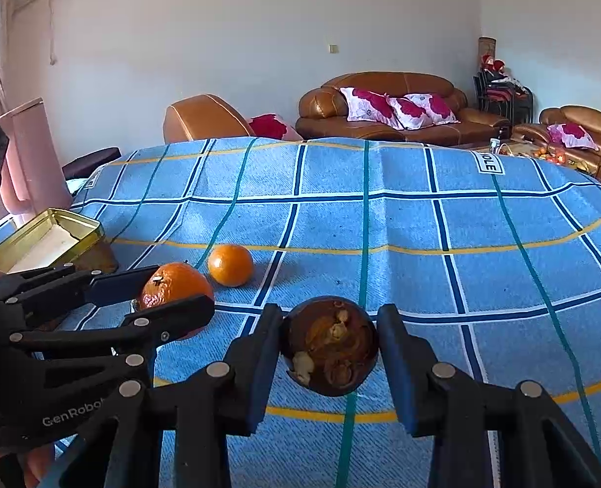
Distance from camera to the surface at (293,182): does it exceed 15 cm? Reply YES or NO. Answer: YES
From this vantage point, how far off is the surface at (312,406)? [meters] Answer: 0.154 m
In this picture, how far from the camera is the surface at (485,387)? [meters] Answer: 0.066 m
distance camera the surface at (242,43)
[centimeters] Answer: 211.4 cm
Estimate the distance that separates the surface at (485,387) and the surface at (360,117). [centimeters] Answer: 239.9 cm
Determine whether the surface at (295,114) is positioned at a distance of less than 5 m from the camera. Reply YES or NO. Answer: YES
